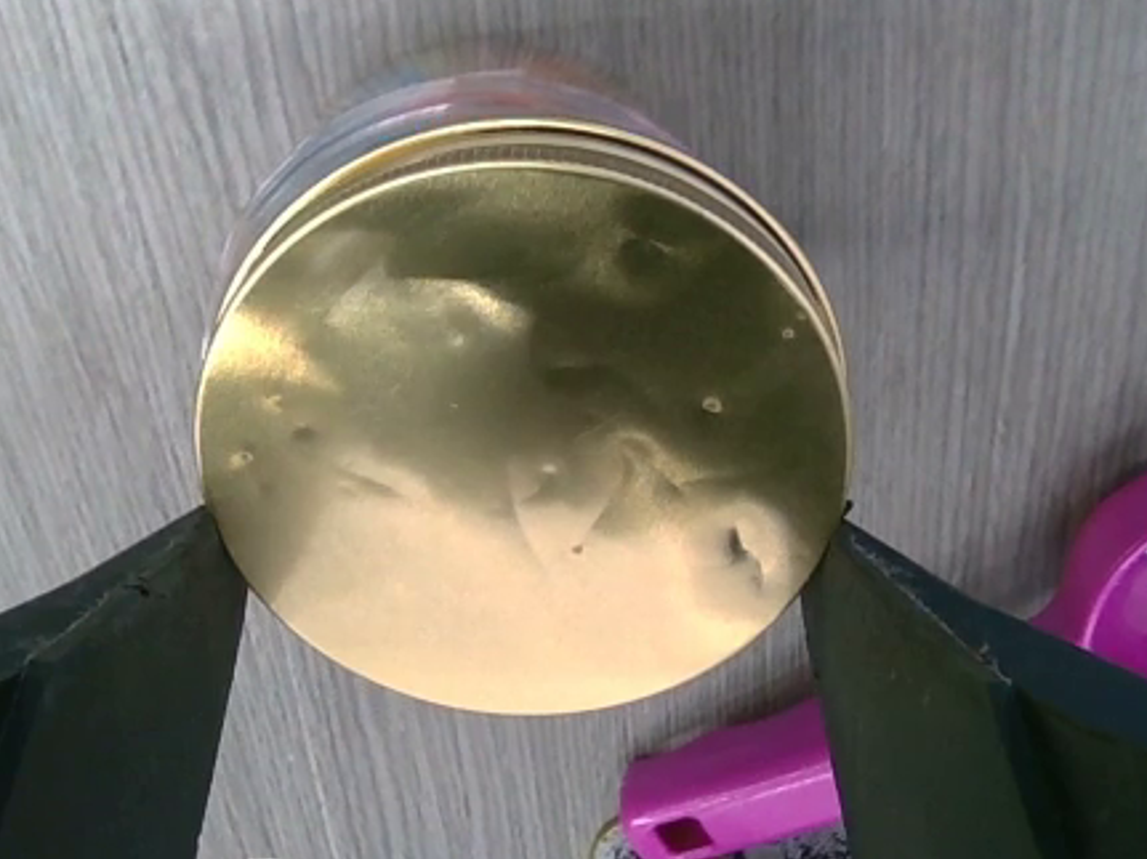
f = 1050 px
- What's the round gold lid's width (centimetres)?
- 7.8 centimetres
